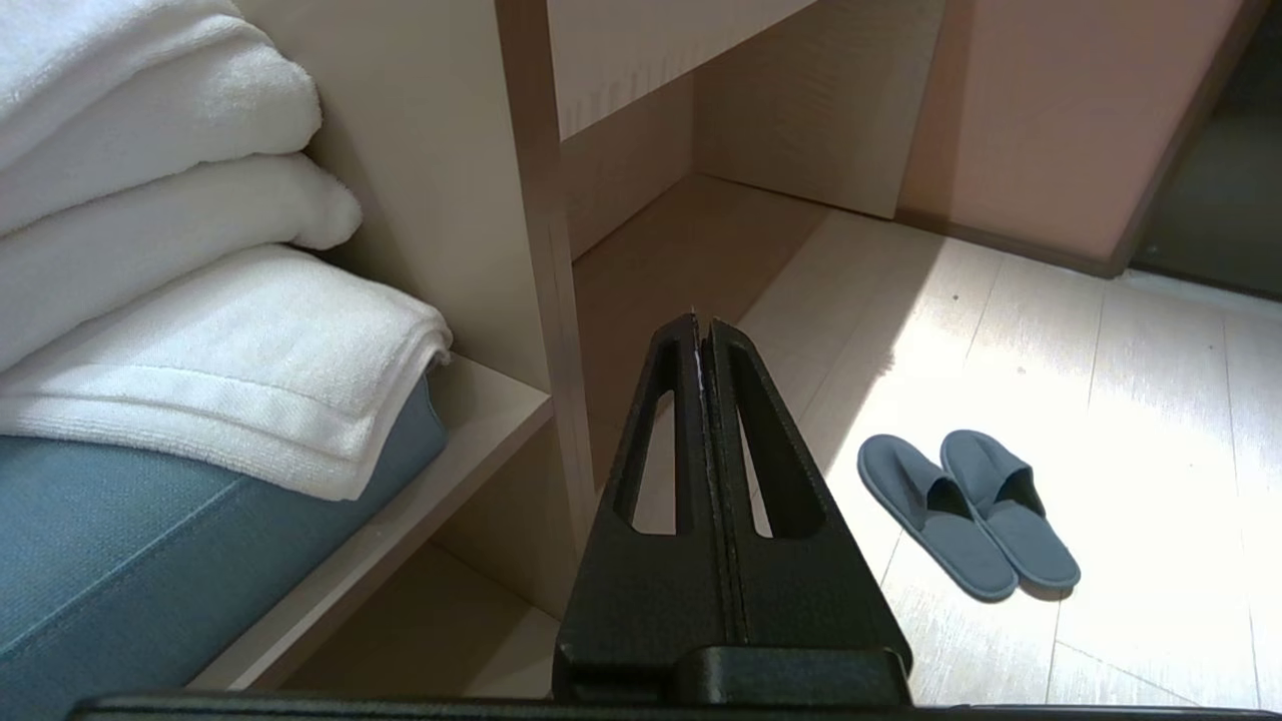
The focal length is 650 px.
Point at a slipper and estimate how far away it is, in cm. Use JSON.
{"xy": [909, 484], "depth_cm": 89.5}
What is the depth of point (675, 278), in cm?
134.1
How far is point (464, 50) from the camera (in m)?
0.325
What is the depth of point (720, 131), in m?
1.600
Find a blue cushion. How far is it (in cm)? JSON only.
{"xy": [157, 547], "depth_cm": 27.9}
